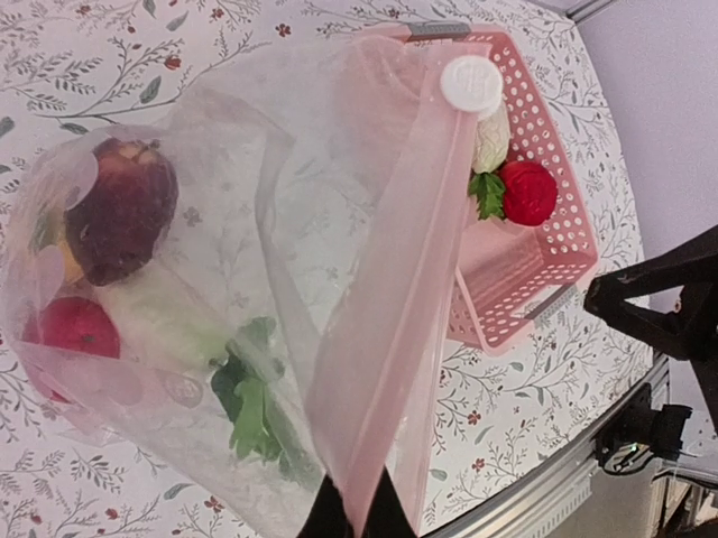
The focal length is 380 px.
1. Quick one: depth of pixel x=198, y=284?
approx. 10.8 inches
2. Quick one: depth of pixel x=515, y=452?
approx. 16.1 inches
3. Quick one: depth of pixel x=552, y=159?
approx. 15.0 inches
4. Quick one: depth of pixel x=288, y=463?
approx. 11.2 inches
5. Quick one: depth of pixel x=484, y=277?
approx. 15.7 inches
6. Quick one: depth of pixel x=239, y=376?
approx. 10.8 inches
